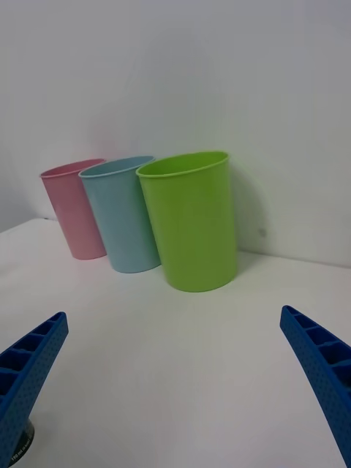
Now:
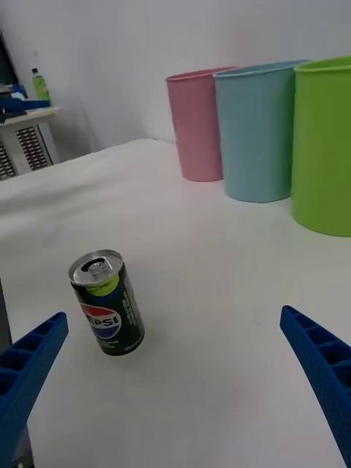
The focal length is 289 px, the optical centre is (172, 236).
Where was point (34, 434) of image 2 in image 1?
out of view
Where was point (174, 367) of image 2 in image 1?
[64, 459]
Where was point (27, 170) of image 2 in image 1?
out of view
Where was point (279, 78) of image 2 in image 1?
[130, 176]
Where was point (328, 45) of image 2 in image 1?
[166, 145]
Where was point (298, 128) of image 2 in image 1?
[150, 214]
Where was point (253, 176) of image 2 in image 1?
[129, 252]
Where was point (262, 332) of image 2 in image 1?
[141, 398]
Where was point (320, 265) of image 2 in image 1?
[187, 322]
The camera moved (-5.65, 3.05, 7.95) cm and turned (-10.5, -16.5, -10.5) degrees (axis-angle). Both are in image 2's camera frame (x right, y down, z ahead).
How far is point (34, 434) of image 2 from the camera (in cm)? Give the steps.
Match in image 1: out of view, so can't triangulate
Depth ≈ 24.6 cm
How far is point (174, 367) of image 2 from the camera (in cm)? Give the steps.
Match in image 1: (64, 459)
Lens distortion: too large to triangulate
Depth ≈ 28.0 cm
